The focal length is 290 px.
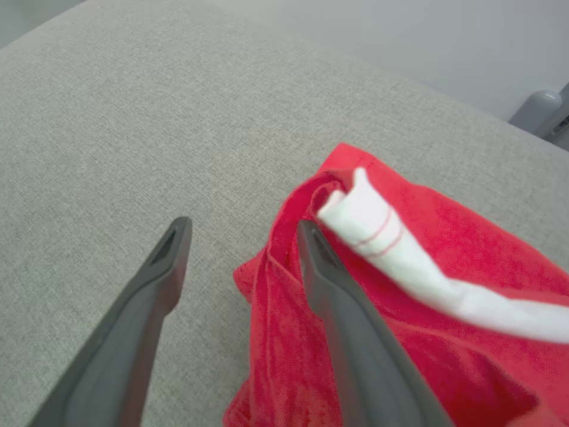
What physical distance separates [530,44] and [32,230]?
607 millimetres

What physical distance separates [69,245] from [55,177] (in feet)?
0.217

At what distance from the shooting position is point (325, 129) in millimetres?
232

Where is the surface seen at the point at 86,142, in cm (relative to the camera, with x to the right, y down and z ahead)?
(-16.4, -6.0, 22.0)

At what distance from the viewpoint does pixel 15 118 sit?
237 mm

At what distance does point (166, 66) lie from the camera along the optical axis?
271mm

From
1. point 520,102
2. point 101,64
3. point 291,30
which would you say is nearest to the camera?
point 101,64

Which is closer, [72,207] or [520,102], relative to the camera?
[72,207]

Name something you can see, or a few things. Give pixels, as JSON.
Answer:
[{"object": "white band", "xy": [373, 231]}]

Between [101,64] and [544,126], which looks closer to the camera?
[101,64]

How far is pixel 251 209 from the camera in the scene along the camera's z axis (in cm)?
19.1

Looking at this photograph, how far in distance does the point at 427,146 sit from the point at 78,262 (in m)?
0.258

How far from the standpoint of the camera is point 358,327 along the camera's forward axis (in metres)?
0.073

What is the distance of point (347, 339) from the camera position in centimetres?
7.2

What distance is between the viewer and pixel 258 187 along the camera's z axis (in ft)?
0.657

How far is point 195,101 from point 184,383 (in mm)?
212

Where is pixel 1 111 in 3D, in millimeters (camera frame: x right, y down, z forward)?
(-275, -100, 242)

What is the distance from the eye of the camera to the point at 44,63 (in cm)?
28.0
